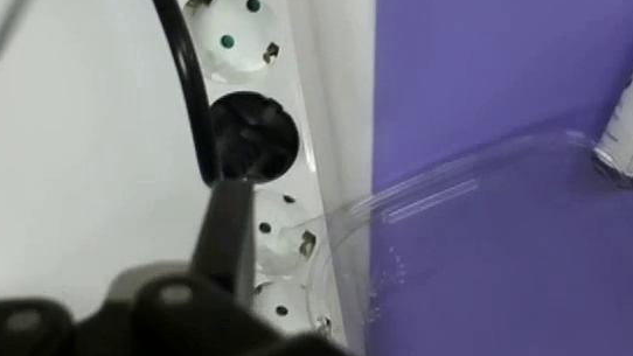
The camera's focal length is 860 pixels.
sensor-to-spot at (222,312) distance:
113 mm
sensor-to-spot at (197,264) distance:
129 mm
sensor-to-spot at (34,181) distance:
410 mm
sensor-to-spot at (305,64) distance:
334 mm
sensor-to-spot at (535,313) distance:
395 mm
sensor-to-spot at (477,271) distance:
390 mm
